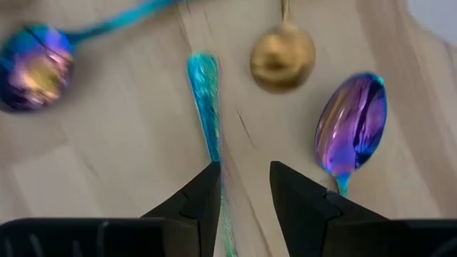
Prompt: On screen, must the iridescent bowl at [354, 123] move down or up to reach the gold bowl at [283, 64]?
Response: up

Prompt: gripper close to the gold bowl at [283, 64]: should it move right or left to back off?
Response: left

Prompt: In this photo, would you say the gold bowl at [283, 64] is down or up from the teal handle at [207, 107]?
Response: up

Prompt: As pictured, is the iridescent bowl at [354, 123] to the right or the left of the gripper fingers?
Response: right

Prompt: with the teal handle at [207, 107] stationary, does the gripper need to move left to line up with it?
Response: Yes

